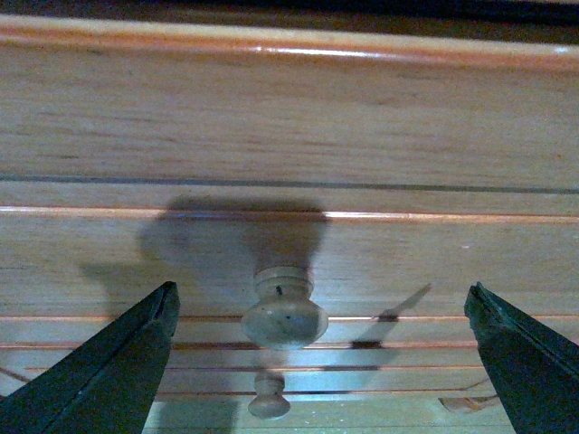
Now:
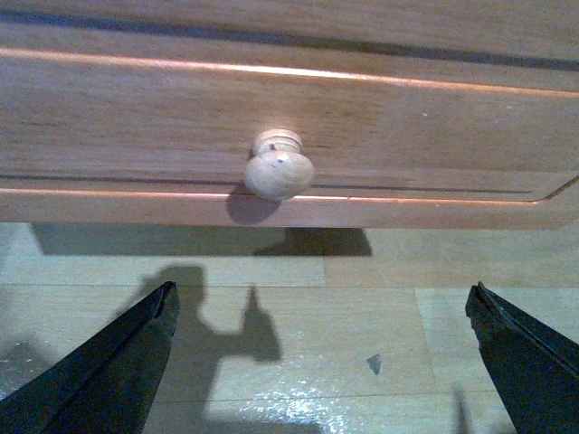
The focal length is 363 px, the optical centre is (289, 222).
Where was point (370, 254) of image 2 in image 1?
out of view
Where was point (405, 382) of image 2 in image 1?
out of view
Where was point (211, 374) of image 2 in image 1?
out of view
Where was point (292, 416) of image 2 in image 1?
out of view
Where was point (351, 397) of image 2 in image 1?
out of view
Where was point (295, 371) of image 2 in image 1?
out of view
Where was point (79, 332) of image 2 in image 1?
out of view
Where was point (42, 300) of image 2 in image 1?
out of view
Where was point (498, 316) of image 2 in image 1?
on the gripper
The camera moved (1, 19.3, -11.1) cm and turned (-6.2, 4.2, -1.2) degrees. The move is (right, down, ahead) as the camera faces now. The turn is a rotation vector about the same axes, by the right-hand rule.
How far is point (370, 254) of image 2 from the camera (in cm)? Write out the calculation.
Match in image 1: out of view, so can't triangulate
Depth ≈ 46.2 cm
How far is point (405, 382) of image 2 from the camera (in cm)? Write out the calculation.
Match in image 1: out of view, so can't triangulate
Depth ≈ 38.0 cm
